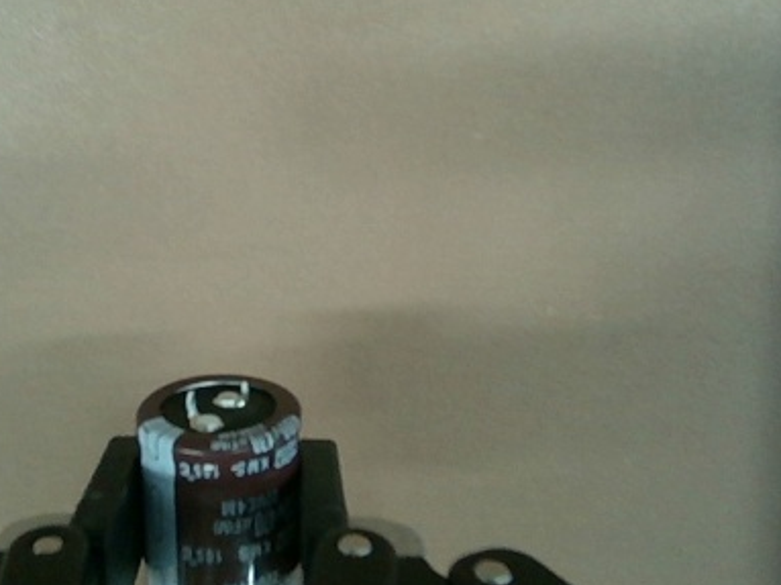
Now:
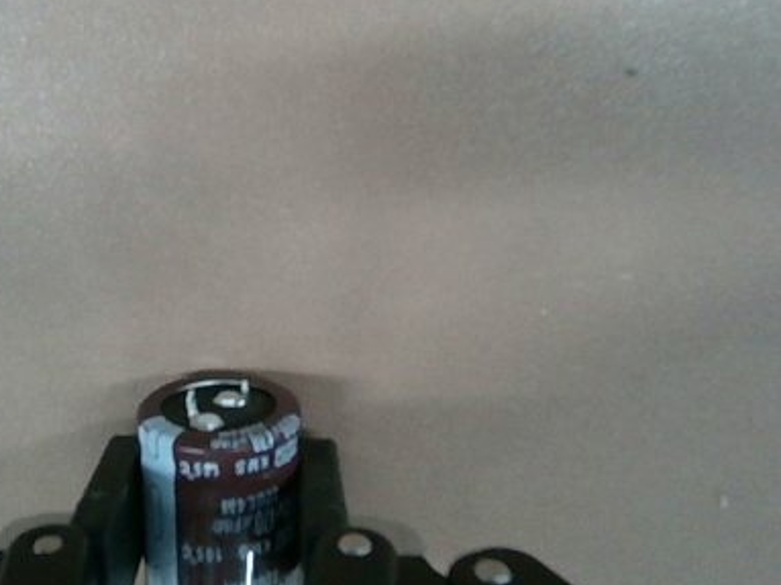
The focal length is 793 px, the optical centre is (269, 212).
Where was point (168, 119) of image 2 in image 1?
[138, 9]
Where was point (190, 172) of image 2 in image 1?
[154, 49]
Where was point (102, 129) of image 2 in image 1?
[90, 15]
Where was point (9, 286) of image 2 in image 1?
[18, 134]
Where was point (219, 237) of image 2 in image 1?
[174, 99]
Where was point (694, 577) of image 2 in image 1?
[527, 369]
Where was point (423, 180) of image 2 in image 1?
[326, 58]
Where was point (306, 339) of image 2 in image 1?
[238, 178]
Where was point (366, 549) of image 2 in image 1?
on the gripper
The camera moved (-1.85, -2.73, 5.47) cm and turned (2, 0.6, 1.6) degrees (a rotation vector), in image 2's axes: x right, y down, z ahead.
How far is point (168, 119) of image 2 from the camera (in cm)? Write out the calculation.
In image 1: (138, 9)
Lens distortion: small
Corrected for the turn = (138, 9) rotated by (-2, -0.6, -1.6) degrees = (125, 42)
Parallax in y = 42 − 119 = -77 px
Pixels from centre = 42 − 212 = -170 px
Depth = (focal length × move down − pixels from centre × move ahead) / parallax = (793 × (-2.73) − (-170) × 5.47) / (-77) = (-2164.89 − (-929.9)) / (-77) = -1234.99 / (-77) = 16.0 cm
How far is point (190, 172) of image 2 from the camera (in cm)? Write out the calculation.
In image 1: (154, 49)
Lens distortion: small
Corrected for the turn = (154, 49) rotated by (-2, -0.6, -1.6) degrees = (142, 81)
Parallax in y = 81 − 172 = -91 px
Pixels from centre = 81 − 212 = -131 px
Depth = (focal length × move down − pixels from centre × move ahead) / parallax = (793 × (-2.73) − (-131) × 5.47) / (-91) = (-2164.89 − (-716.57)) / (-91) = -1448.32 / (-91) = 15.9 cm
